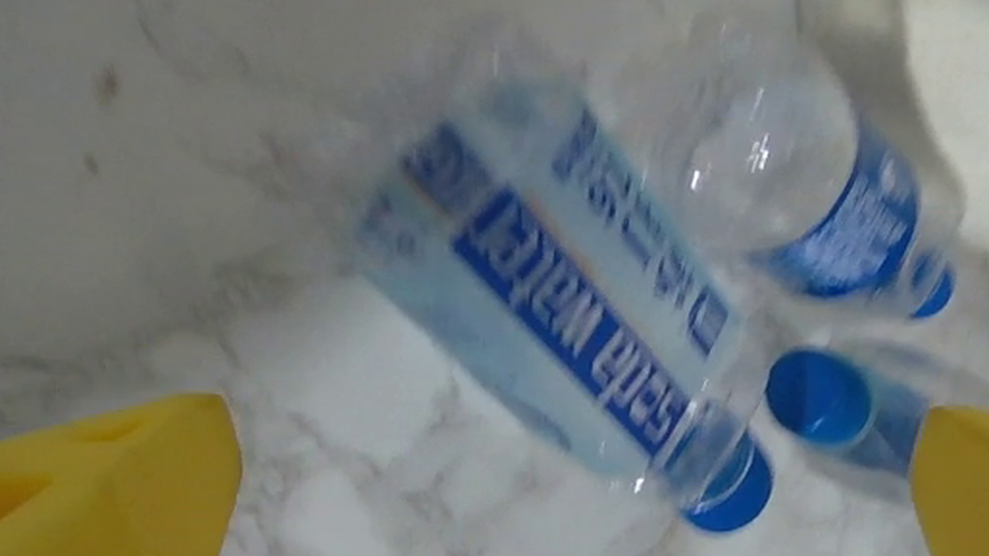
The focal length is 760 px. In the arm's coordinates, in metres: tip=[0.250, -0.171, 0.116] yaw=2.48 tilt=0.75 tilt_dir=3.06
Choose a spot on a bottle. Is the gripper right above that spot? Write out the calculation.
Bottle: at (780, 179)
Going straight down, the gripper lands at: (296, 270)
Offset right in the picture ≈ 0.104 m
Offset up in the picture ≈ 0.020 m
Picture right, in the arm's axes = (cos(yaw), sin(yaw)) = (cos(2.48), sin(2.48)) = (-0.789, 0.614)
Picture up, in the arm's axes = (-sin(yaw), cos(yaw)) = (-0.614, -0.789)
Move = offset right × picture right + offset up × picture up = 0.104 × (-0.789, 0.614) + 0.020 × (-0.614, -0.789) = (-0.094, 0.048) m
Goal = tip + move = (0.250, -0.171) + (-0.094, 0.048) = (0.156, -0.123) m
Length of the move = √((-0.094)² + 0.048²) = 0.106 m
Lined up (within 0.02 m)? 0.106 ≥ 0.02, so no
